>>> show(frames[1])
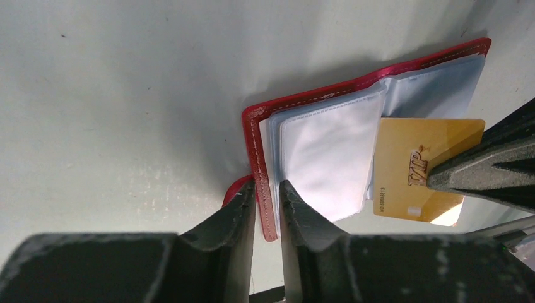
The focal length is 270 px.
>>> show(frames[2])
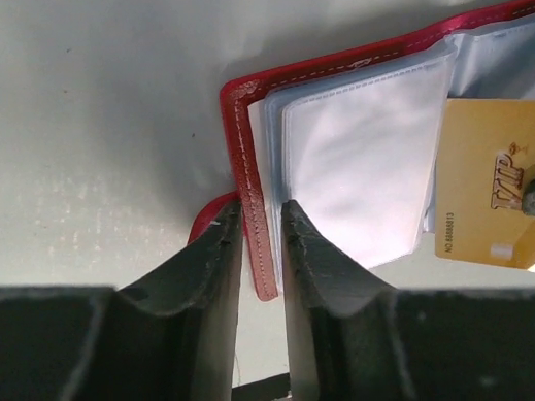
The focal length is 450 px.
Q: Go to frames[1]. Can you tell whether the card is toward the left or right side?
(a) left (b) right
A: (b)
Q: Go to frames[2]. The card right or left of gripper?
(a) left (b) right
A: (b)
